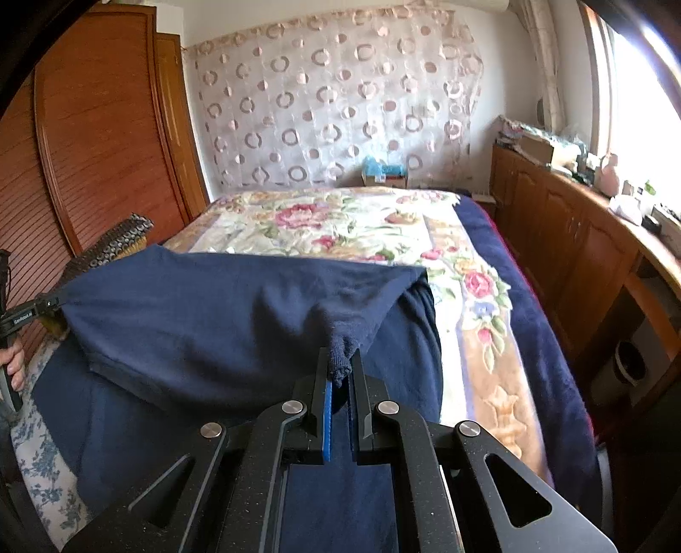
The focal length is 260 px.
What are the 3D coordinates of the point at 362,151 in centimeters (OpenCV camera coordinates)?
(19.0, -102.2, 176.7)

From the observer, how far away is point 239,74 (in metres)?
1.38

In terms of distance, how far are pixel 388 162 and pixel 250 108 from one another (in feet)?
3.73

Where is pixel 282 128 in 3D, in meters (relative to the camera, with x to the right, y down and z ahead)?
(-0.406, -1.204, 1.687)

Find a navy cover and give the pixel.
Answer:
(531, 306)

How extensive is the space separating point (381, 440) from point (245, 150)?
2.22 metres

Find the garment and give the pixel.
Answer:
[238, 306]

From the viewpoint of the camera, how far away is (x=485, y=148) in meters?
1.57

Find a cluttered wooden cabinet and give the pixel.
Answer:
(566,221)

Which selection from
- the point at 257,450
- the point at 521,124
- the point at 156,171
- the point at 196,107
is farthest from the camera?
the point at 196,107

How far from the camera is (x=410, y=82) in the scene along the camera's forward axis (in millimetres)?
1355

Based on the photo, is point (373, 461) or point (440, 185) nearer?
point (373, 461)

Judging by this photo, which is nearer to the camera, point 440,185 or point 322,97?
point 322,97

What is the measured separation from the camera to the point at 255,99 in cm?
153.0

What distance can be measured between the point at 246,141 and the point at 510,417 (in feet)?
7.33

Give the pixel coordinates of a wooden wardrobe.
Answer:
(101,127)

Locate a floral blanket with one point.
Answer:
(340, 225)

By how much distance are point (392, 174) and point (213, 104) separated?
1513 millimetres

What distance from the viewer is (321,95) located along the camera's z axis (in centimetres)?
149.9

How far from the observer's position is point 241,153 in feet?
6.01

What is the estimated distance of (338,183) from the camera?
194.2 centimetres

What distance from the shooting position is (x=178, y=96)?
1.40 meters
